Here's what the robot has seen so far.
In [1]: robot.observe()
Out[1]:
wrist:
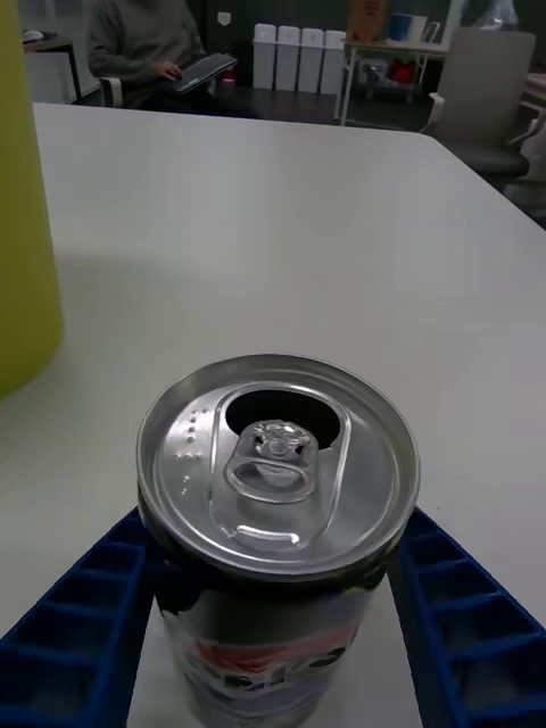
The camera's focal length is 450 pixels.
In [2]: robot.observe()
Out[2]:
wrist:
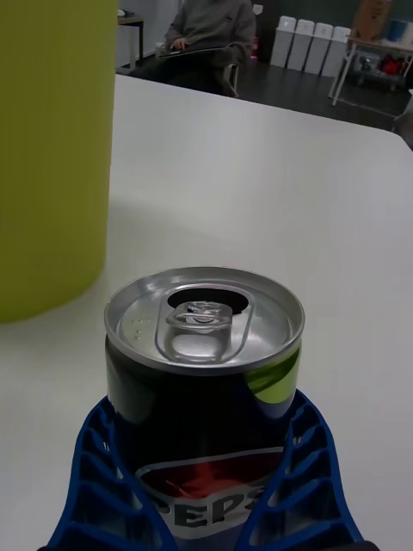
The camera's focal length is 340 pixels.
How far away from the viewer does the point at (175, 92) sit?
Approximately 75.6 centimetres

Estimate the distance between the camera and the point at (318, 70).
Approximately 439.2 centimetres

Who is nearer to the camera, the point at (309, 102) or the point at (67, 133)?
The point at (67, 133)

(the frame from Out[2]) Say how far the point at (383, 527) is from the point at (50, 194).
Approximately 26.1 centimetres

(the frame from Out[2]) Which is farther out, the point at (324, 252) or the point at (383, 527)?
The point at (324, 252)

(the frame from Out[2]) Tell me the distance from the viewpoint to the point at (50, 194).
Approximately 20.0 centimetres

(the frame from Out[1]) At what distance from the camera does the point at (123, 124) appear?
Approximately 67.4 centimetres

